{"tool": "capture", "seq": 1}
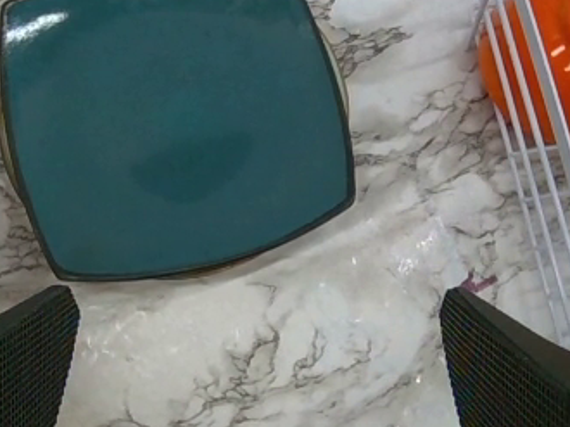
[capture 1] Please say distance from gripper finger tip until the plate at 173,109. 25.7 centimetres
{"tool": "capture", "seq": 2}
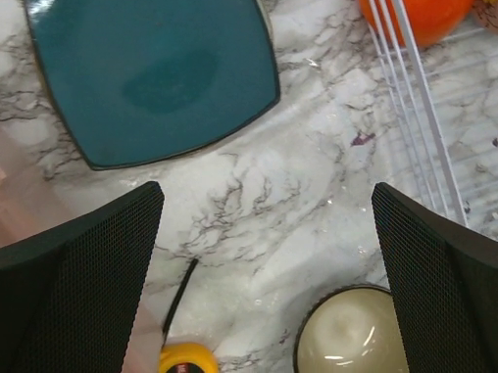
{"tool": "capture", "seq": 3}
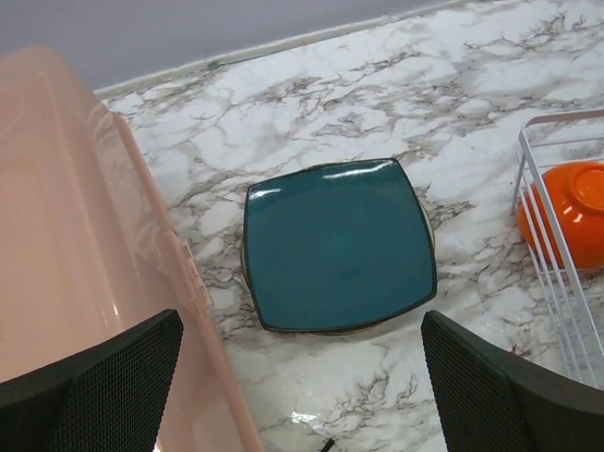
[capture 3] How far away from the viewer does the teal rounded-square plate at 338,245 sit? 43.7 centimetres
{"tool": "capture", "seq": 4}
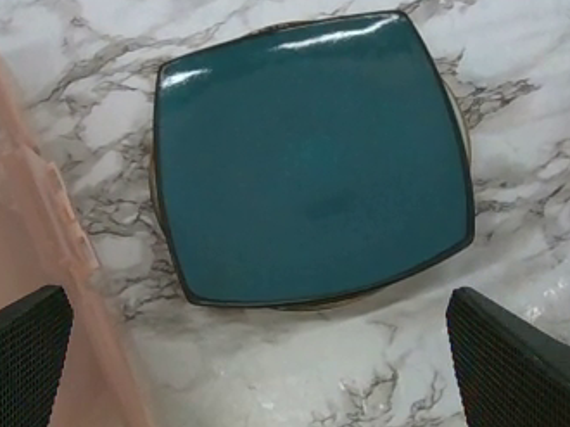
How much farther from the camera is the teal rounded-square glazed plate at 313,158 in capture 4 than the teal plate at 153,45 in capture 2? 9.3 centimetres
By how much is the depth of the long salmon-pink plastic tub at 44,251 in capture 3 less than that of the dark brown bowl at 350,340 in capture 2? 10.7 centimetres
